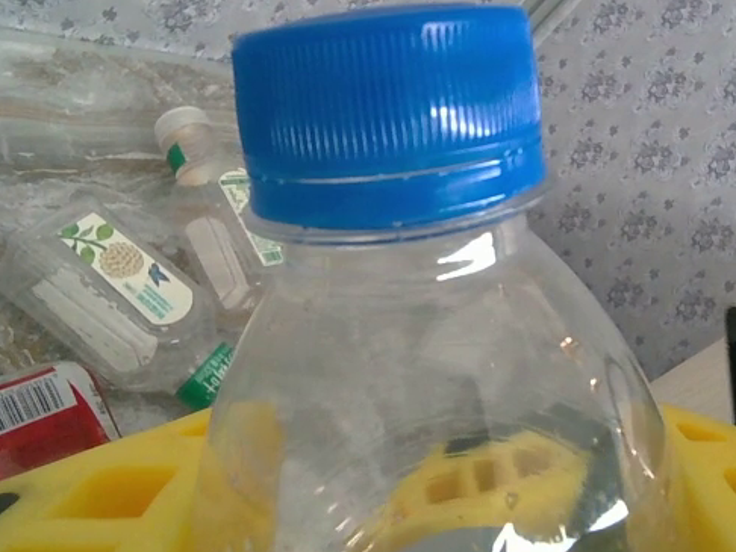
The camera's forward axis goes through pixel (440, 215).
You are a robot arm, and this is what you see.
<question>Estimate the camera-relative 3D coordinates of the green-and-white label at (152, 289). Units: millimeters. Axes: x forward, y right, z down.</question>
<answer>(326, -159, 41)</answer>
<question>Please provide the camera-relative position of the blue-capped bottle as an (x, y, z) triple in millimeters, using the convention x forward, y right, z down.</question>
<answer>(62, 0, 21)</answer>
